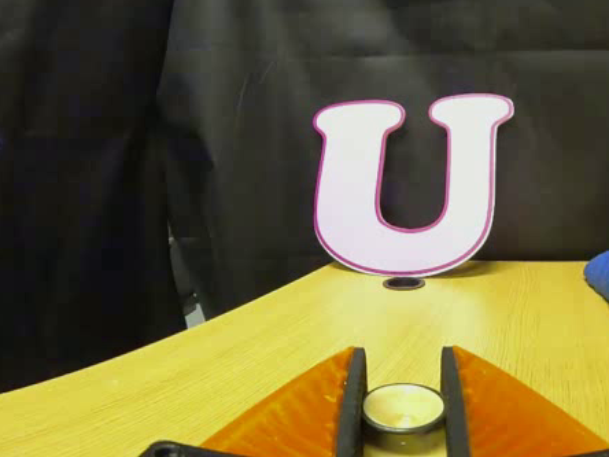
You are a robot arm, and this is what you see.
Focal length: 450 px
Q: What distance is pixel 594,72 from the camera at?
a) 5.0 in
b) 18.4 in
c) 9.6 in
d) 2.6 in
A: b)
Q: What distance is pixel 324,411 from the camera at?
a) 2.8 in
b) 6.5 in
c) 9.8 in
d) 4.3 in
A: d)
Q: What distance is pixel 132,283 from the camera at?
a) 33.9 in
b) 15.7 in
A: a)
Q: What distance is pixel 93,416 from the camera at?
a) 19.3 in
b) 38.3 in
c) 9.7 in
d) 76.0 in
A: c)
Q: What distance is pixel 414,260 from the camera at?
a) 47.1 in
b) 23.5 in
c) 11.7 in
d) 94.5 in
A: b)
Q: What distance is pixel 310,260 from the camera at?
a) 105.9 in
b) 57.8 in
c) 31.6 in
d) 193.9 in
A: c)
